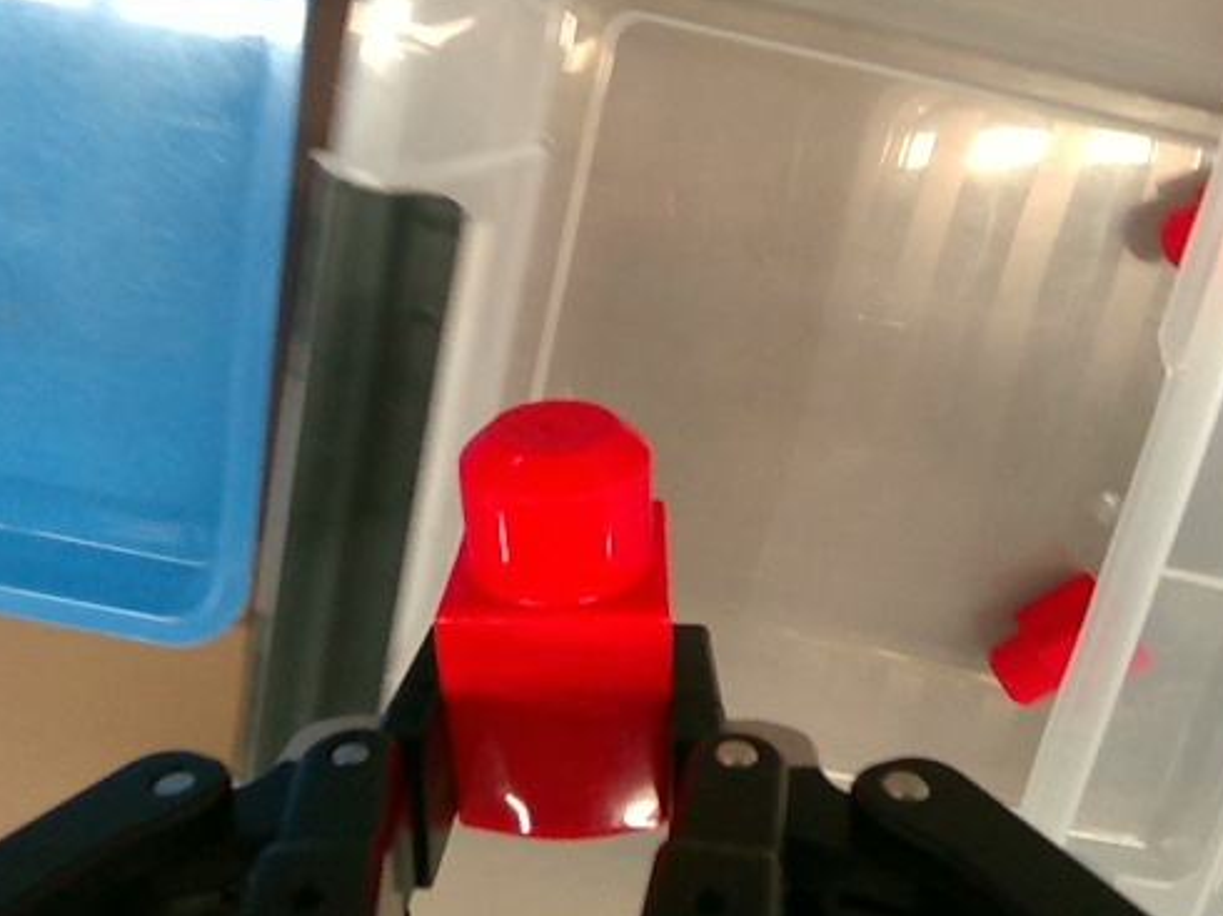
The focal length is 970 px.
1. open gripper how much for the red block?
Around 0.031 m
2. longest dimension the red block
Around 0.061 m
3. Which one is deeper in the image, the red block or the black handle strip?
The black handle strip
